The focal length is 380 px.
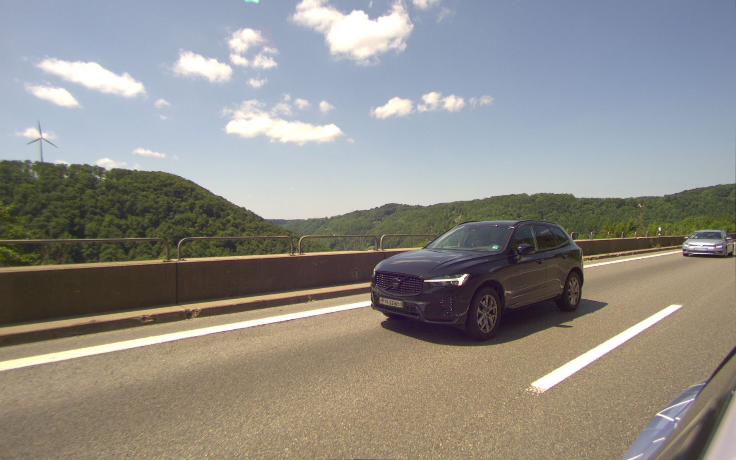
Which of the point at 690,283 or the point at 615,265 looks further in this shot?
the point at 615,265

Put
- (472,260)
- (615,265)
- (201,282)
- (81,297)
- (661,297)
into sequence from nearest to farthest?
(472,260) < (81,297) < (201,282) < (661,297) < (615,265)

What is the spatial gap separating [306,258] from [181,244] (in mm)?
2533

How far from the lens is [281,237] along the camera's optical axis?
818cm

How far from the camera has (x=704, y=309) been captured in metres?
6.80

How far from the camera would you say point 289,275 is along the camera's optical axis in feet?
26.3

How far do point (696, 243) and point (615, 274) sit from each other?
1287 centimetres

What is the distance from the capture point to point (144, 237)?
6471 mm

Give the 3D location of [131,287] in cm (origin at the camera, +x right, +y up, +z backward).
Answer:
(-376, -96, -617)

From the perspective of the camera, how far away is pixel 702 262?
52.5 ft

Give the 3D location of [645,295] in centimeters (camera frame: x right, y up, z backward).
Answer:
(615, -147, -828)

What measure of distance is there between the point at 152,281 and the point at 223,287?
121cm

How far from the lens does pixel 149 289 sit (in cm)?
634

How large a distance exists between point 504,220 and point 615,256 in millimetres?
15672

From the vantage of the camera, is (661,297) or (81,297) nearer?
(81,297)

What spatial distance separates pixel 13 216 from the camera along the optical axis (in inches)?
443

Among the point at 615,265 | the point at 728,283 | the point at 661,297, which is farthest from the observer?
the point at 615,265

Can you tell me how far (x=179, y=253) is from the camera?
266 inches

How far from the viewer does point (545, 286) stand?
6189mm

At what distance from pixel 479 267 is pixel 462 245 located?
142cm

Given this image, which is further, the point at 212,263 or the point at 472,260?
the point at 212,263

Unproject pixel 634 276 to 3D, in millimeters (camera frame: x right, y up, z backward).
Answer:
(8120, -1475, -11361)

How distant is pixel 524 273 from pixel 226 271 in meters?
5.24
